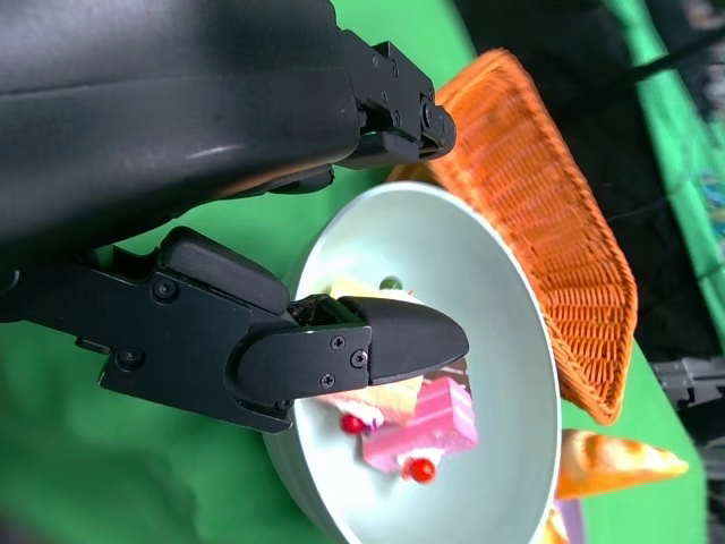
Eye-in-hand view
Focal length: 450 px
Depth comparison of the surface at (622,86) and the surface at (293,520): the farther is the surface at (622,86).
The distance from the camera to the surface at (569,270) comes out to 47.1 centimeters.
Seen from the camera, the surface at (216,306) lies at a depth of 7.0 centimeters.
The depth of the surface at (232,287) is 7.3 centimeters.
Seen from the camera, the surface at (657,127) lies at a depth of 74.5 centimeters.
